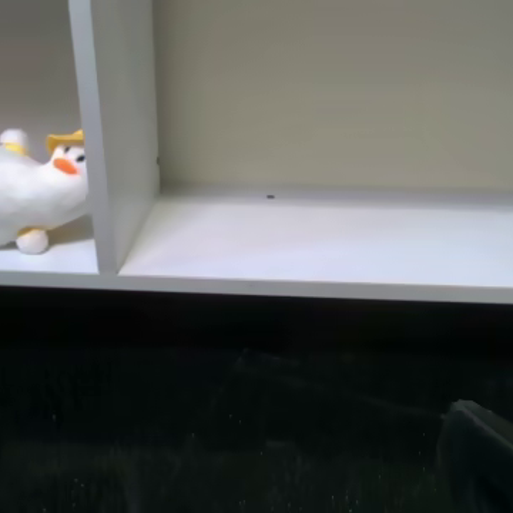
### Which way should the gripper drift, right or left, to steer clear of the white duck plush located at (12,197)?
right

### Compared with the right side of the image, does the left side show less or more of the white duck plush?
more

